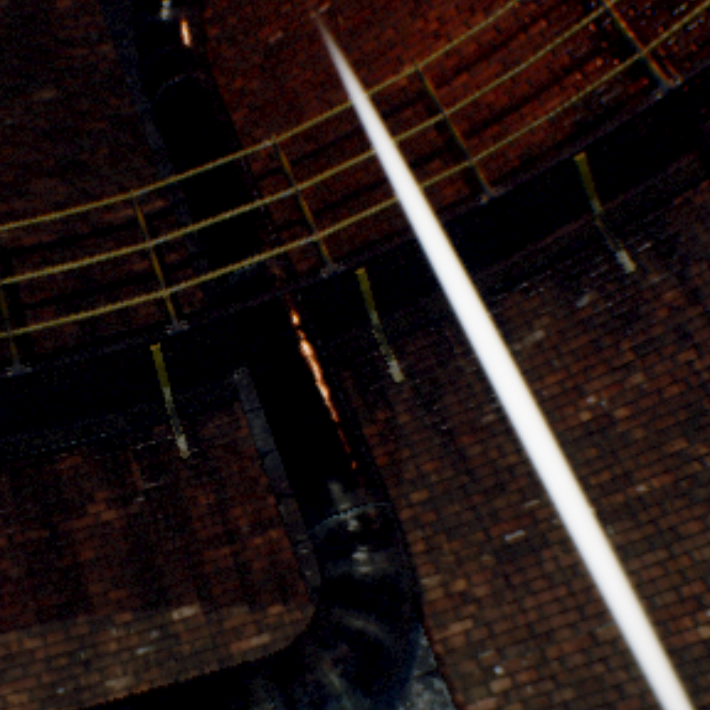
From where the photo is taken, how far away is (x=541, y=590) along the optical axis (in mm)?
5841

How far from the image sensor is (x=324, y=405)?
5.37 metres

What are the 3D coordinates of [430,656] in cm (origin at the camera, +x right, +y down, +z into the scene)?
(50, 213, 553)

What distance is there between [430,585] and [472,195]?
3267 millimetres

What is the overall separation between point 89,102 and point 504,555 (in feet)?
17.9

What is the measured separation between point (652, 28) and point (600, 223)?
165cm

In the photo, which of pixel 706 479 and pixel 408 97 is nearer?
pixel 706 479

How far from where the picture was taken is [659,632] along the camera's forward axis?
5.60 m

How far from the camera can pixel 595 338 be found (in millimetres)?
6420

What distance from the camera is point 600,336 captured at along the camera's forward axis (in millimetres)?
6416

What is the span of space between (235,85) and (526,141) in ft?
8.73

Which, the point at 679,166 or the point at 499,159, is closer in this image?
the point at 679,166

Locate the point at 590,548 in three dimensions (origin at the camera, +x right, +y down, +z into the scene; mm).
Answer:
(1611, 1403, 5892)

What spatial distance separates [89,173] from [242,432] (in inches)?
114

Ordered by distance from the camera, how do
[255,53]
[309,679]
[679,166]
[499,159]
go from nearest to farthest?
1. [309,679]
2. [679,166]
3. [499,159]
4. [255,53]

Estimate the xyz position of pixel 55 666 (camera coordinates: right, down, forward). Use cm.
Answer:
(-219, 229, 530)

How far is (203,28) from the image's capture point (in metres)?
7.58

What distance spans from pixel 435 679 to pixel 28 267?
4840mm

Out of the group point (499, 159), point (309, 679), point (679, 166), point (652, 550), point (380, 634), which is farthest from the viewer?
point (499, 159)

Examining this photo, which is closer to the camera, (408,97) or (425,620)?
(425,620)

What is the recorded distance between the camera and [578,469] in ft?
20.1

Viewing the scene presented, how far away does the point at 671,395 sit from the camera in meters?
6.12

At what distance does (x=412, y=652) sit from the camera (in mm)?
5544
